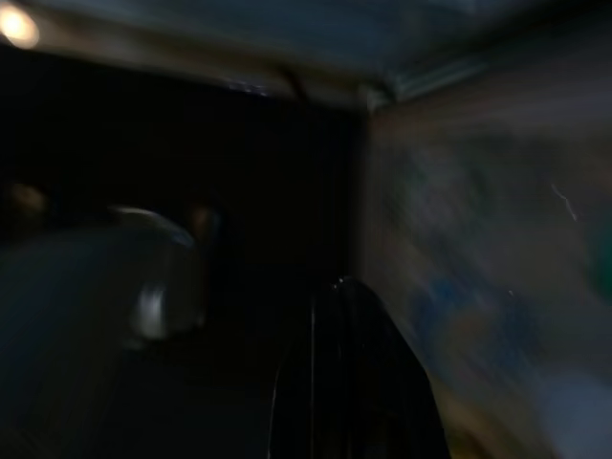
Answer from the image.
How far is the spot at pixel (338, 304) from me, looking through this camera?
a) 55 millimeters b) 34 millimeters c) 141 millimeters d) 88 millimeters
d

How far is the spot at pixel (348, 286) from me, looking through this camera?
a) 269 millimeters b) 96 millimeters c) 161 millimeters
b

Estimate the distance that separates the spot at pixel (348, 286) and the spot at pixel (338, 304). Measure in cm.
0.9 centimeters

